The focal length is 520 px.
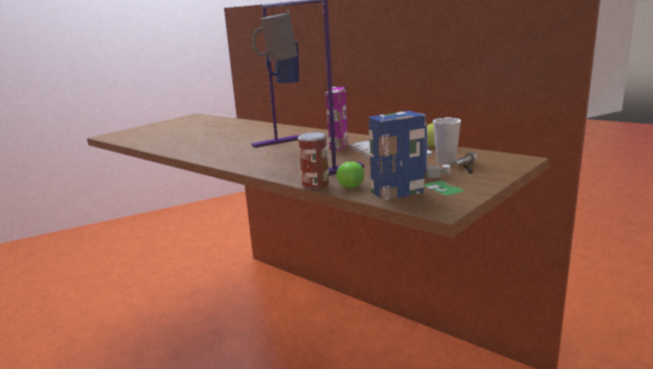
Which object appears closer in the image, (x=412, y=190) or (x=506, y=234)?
(x=412, y=190)

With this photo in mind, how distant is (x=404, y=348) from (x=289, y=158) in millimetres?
916

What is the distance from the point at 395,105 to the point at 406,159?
2.622ft

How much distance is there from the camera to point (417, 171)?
1.124 m

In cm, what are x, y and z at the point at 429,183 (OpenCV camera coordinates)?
(23.6, -0.2, 120.0)

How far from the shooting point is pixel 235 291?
2.391 metres

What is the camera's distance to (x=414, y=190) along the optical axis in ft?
3.722

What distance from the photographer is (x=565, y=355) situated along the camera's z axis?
1.854 meters

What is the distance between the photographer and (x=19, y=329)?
2.175 metres

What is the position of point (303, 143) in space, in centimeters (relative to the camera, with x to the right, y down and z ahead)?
(-5.2, -9.2, 117.7)

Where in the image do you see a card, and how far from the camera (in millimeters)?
[443, 188], 1165 millimeters

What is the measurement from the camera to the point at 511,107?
5.250 feet

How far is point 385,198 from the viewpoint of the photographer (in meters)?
1.112

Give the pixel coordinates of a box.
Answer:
(397,154)

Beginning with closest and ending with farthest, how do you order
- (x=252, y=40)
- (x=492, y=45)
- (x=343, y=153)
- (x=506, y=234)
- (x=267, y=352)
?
(x=252, y=40)
(x=343, y=153)
(x=492, y=45)
(x=506, y=234)
(x=267, y=352)

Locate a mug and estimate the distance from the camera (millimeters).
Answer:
[277, 37], 1352 millimeters

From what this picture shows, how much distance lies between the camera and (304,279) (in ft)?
8.093

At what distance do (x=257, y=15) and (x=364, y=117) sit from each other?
2.195 feet

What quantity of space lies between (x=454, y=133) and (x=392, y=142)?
29.4cm

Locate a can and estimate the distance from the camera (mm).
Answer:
[314, 160], 1183 mm
